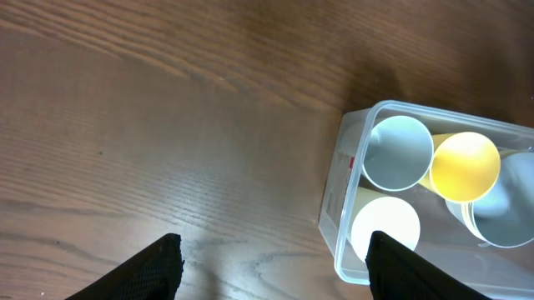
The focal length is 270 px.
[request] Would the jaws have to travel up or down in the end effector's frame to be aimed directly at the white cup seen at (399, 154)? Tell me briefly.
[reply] Shift down.
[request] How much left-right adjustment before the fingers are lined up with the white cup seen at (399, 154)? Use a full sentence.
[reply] Measured sideways from the fingers, the position of the white cup seen at (399, 154) is 15.1 centimetres to the right.
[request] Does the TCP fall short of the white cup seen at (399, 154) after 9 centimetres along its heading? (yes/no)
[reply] Yes.
